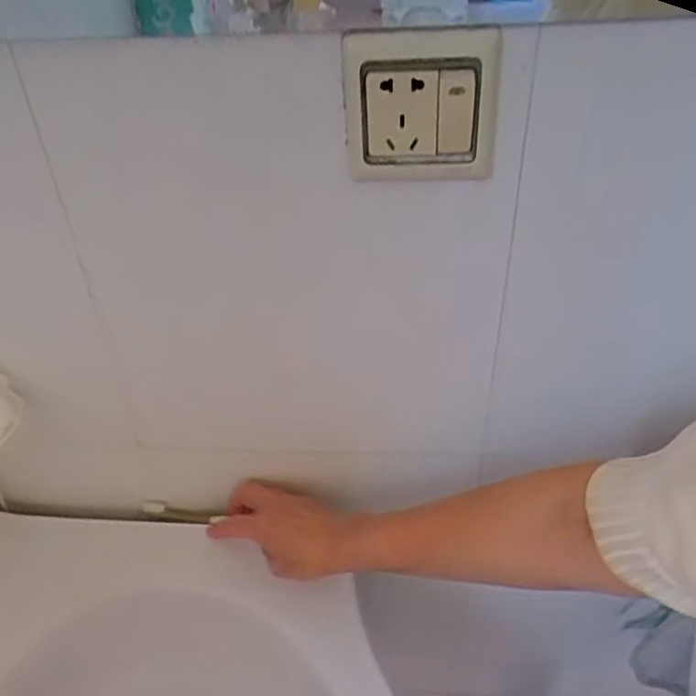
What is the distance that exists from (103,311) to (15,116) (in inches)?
6.09

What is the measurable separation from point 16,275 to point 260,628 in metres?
0.35

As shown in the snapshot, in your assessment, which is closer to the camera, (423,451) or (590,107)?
(590,107)

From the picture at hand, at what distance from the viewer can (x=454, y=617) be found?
0.82 meters

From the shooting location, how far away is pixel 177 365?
0.58 m

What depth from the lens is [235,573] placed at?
619 mm

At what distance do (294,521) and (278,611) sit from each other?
0.08m

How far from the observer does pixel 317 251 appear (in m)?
0.51

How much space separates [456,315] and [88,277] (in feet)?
0.92

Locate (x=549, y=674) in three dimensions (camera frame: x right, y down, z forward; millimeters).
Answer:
(250, 406, 868)

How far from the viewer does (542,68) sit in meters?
0.37

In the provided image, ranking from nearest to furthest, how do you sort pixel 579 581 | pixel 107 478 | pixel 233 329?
pixel 579 581 < pixel 233 329 < pixel 107 478

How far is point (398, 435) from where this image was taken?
612 mm

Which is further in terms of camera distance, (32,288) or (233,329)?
(233,329)

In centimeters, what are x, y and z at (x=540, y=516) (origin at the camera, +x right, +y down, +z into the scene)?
(11.8, 10.3, 42.7)

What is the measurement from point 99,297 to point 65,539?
9.71 inches

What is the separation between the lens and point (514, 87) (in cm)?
37.8

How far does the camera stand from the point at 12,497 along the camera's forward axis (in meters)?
0.68

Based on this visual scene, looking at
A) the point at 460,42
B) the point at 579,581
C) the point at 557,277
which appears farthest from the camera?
the point at 557,277

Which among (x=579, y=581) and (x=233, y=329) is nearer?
(x=579, y=581)

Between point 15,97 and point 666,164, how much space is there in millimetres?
409

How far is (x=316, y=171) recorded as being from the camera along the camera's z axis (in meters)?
0.44

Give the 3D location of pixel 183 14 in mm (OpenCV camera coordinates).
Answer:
(-242, -492, 1030)
